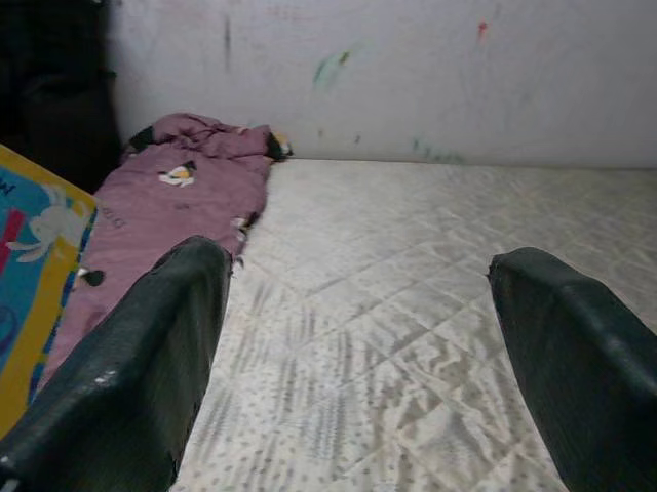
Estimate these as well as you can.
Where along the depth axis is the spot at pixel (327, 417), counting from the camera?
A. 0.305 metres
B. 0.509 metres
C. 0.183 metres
B

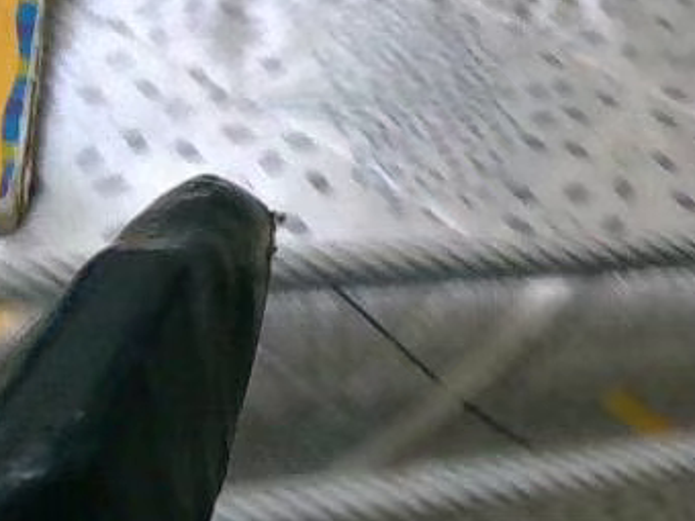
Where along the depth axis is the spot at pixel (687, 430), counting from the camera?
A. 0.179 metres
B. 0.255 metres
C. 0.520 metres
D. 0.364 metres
B

